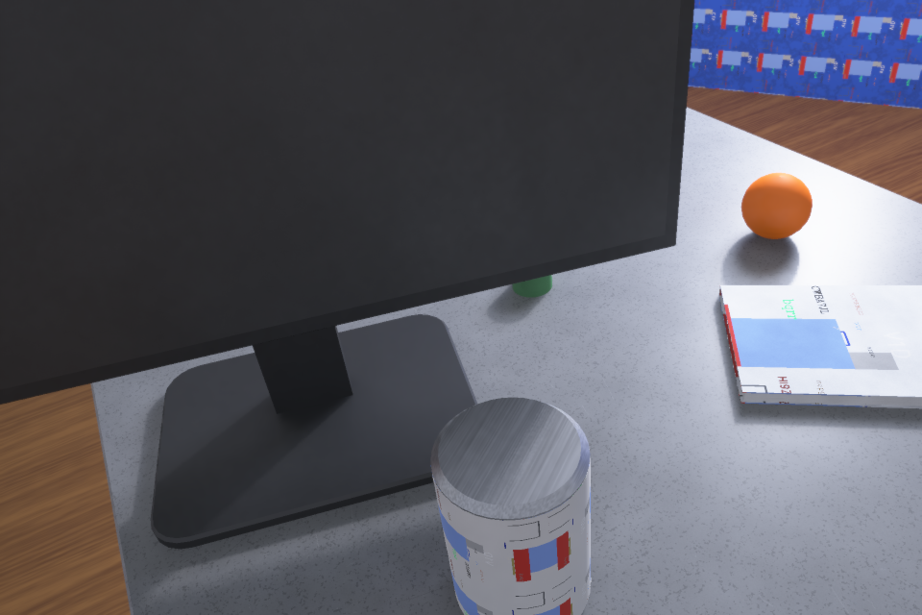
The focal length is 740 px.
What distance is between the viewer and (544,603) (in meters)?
0.355

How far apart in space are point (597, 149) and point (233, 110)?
0.214 meters

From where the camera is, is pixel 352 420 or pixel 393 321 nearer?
pixel 352 420

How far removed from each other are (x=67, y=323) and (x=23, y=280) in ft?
0.115

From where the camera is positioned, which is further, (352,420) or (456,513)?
(352,420)

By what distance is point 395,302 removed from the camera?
0.481 m

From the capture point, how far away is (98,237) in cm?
40.8

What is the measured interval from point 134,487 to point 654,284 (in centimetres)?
42.1

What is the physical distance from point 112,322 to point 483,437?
0.242 m

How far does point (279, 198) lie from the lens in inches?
16.57

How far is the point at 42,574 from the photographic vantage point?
148.0 centimetres

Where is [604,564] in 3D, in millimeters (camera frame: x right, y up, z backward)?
(80, -143, -411)

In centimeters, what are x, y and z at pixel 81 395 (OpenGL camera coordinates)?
(-98.7, -22.8, -191.7)

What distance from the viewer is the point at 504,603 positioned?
13.93 inches

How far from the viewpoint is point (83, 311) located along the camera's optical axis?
1.413 feet

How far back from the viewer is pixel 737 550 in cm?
40.9

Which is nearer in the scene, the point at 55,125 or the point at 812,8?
the point at 55,125

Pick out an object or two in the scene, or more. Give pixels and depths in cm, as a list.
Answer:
- monitor (312, 214): 43.2 cm
- ball (776, 206): 61.2 cm
